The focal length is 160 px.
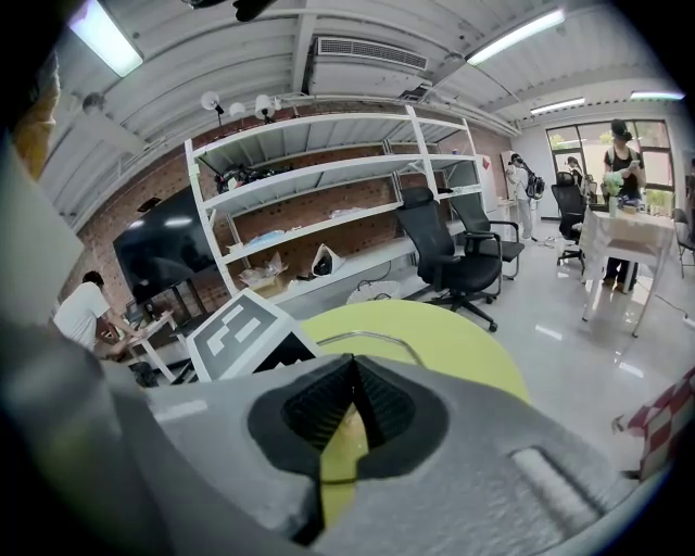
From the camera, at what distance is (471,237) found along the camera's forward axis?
1.231 m

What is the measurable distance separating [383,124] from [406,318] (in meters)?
1.916

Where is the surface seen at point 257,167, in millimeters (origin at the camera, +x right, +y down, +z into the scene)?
(-983, -1133, 1441)

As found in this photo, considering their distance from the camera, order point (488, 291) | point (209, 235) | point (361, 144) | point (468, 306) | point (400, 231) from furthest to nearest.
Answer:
point (400, 231)
point (361, 144)
point (488, 291)
point (468, 306)
point (209, 235)

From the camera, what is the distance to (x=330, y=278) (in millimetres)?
1360

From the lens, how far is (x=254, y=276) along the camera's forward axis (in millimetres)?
1192

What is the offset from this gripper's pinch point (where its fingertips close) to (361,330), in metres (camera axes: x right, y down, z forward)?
(0.035, 0.091, 0.293)

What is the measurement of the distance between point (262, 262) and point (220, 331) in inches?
73.60

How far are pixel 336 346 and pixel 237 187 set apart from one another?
132.9 cm

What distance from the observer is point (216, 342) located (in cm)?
8.6

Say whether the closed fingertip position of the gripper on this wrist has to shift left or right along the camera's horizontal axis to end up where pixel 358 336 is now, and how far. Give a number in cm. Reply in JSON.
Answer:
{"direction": "right", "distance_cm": 2.9}

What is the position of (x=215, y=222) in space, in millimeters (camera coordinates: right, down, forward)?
(-1449, -557, 1437)

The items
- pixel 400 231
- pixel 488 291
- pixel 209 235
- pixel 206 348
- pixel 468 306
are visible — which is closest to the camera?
pixel 206 348

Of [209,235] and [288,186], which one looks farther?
[288,186]

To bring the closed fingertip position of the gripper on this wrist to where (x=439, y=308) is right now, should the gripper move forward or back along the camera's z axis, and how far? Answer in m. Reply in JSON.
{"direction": "forward", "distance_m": 0.291}

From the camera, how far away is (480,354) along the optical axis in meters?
0.236

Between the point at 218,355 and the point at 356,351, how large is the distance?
0.313 m

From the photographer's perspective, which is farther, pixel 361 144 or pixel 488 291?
pixel 361 144

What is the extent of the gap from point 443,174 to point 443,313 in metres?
2.840

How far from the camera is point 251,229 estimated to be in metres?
1.615

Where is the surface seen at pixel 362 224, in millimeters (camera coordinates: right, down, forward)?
(157, -634, 2051)

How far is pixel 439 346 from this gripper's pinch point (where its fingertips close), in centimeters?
28.0

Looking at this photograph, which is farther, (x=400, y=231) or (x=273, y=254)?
(x=400, y=231)

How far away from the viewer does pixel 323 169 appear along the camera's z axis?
1114mm

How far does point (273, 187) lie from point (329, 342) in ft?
4.313

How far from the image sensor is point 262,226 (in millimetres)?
1652

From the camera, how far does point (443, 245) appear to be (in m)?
1.336
